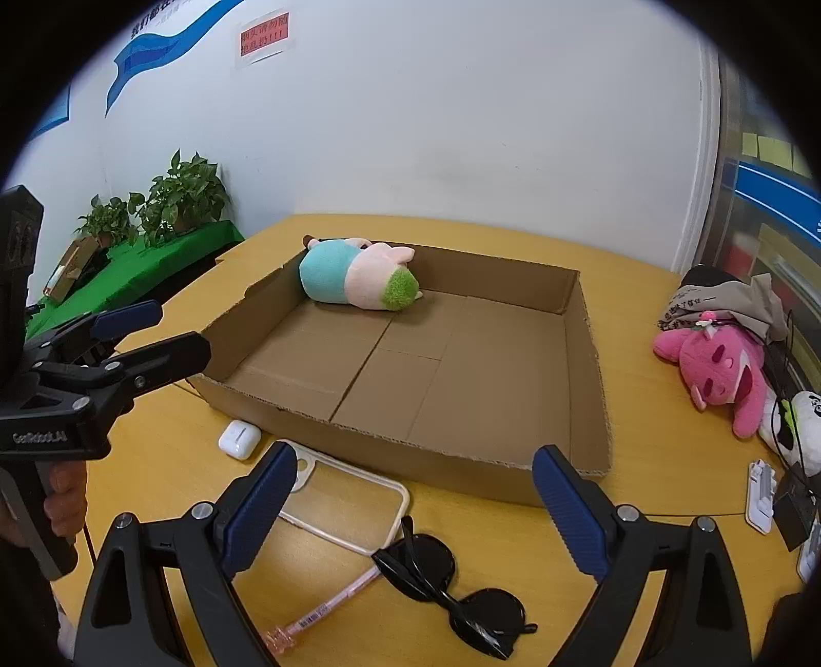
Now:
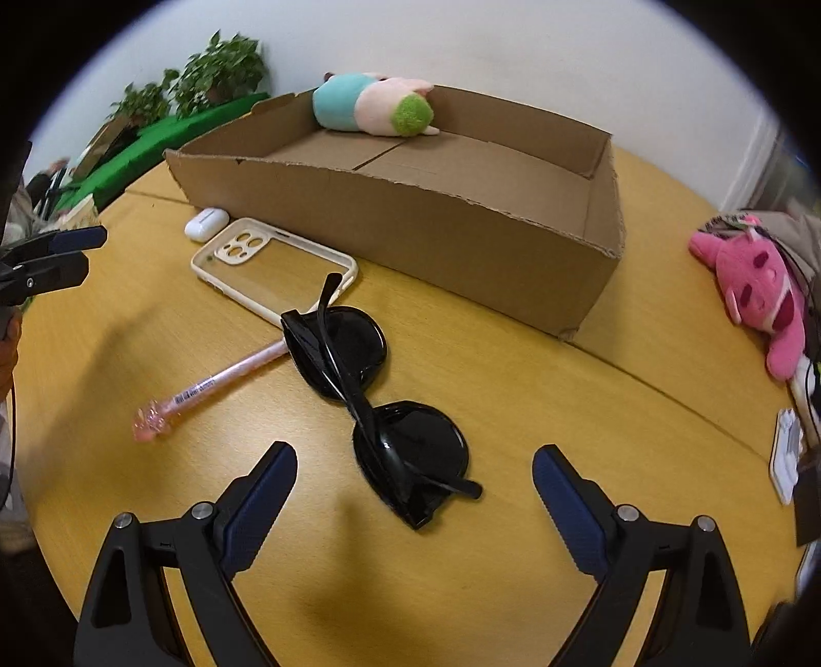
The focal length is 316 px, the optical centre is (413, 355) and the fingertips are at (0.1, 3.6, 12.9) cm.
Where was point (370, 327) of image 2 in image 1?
[438, 546]
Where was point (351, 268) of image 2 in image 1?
[404, 494]
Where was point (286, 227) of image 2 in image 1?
[325, 450]
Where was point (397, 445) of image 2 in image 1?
[478, 620]
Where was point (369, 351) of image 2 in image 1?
[443, 563]
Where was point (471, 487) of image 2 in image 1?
[530, 627]
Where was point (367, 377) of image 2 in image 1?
[447, 582]
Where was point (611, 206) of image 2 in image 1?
[596, 399]
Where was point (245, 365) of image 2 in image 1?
[350, 590]
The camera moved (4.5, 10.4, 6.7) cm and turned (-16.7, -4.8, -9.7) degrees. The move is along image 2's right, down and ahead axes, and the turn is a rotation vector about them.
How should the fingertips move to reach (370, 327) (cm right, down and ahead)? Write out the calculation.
In image 1: (438, 546)
Lens distortion: too large to triangulate
Depth by eye ≈ 18.7 cm
Right of the camera = (x - centre x) · depth / focal length = (370 - 413) · 18.7 / 316 = -2.5 cm
Down from the camera = (y - centre y) · depth / focal length = (327 - 355) · 18.7 / 316 = -1.7 cm
From the fingertips = (right, down, depth) - fingertips = (-2.5, -1.7, 18.7) - (0.1, 3.6, 12.9) = (-2.6, -5.3, 5.8) cm
Between the fingers? no
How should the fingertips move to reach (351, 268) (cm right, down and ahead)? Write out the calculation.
In image 1: (404, 494)
Lens distortion: too large to triangulate
Depth by eye ≈ 21.7 cm
Right of the camera ≈ -4.4 cm
Down from the camera ≈ -6.2 cm
From the fingertips = (right, down, depth) - fingertips = (-4.4, -6.2, 21.7) - (0.1, 3.6, 12.9) = (-4.5, -9.8, 8.8) cm
Between the fingers? no
